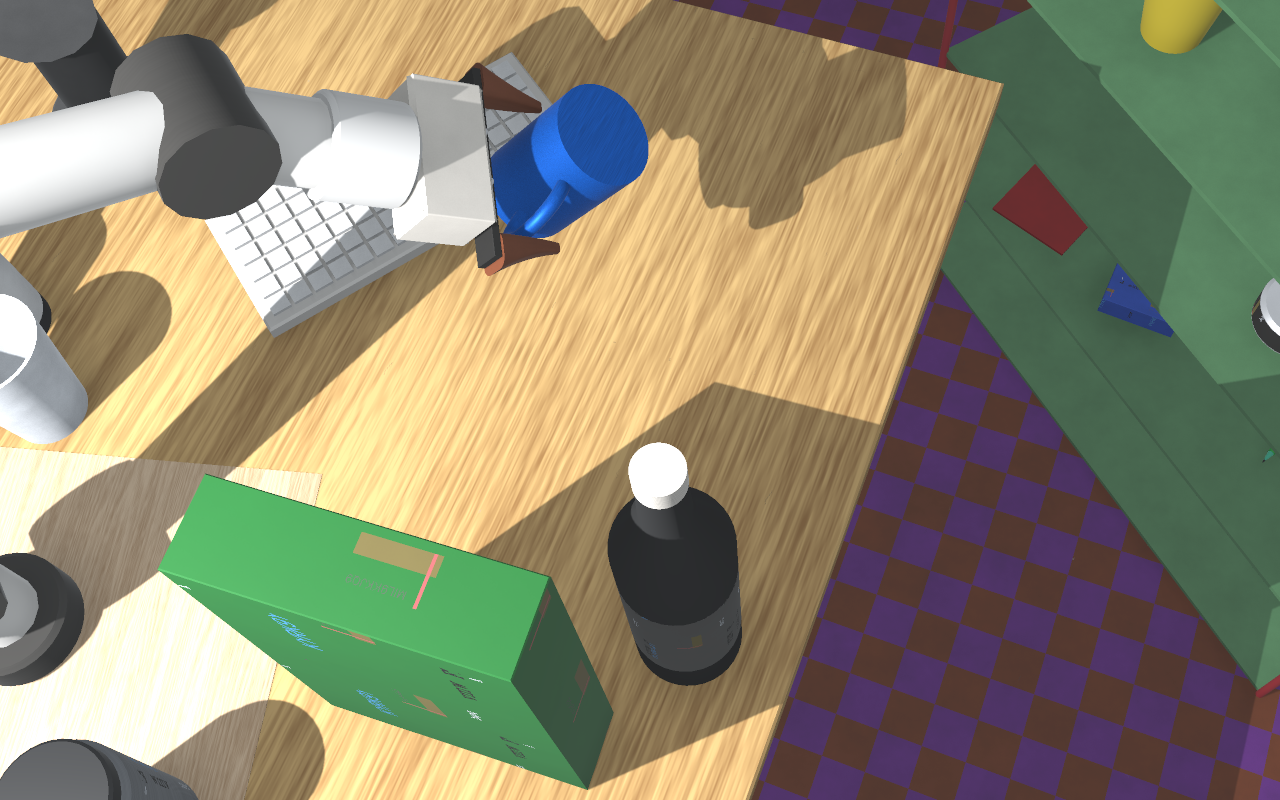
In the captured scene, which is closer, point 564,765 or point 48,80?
point 564,765

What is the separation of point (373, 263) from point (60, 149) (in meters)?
0.41

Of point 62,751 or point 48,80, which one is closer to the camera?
point 62,751

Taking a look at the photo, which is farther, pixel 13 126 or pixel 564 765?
pixel 564 765

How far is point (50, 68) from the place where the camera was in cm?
106.6

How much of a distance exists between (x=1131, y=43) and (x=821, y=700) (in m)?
0.80

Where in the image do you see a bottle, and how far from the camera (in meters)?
(676, 571), 0.745 meters

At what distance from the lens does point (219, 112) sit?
28.48 inches

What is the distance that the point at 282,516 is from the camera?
682mm

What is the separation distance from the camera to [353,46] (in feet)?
3.96

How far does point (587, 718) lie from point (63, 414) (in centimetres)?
49.4

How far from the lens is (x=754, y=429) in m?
1.01

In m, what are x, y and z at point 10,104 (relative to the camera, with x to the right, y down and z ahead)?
(-0.570, -0.268, 1.213)

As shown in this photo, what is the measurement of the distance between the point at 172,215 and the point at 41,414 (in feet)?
0.72

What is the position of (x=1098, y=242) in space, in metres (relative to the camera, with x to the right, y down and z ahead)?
(0.550, -0.189, 1.605)

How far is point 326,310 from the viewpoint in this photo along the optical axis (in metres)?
1.09

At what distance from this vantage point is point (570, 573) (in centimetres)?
97.6

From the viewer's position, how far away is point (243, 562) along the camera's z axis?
2.207 feet
